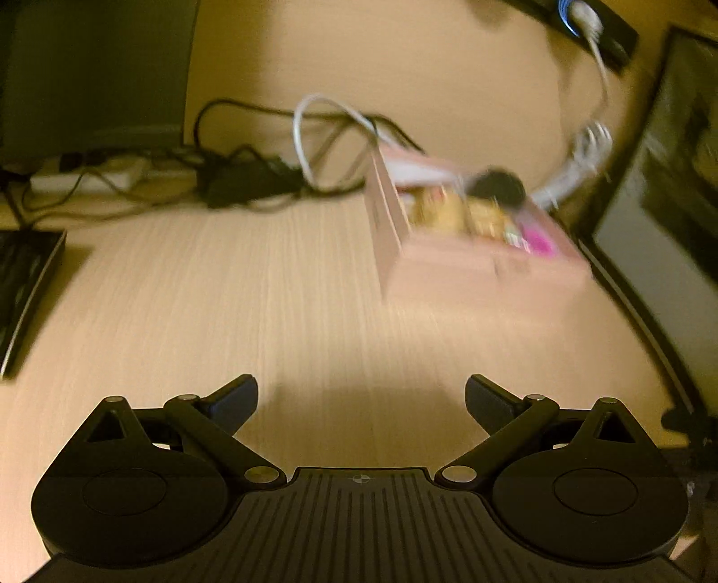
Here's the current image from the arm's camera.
Can you tell how far the spot at pixel column 139, row 270 is from the camera? [metres] Round it. 0.25
Check: the power strip at pixel column 85, row 180 nearer than 0.5 m to camera? yep
Range to the spot at pixel column 338, row 33? [metres] Round it. 0.29
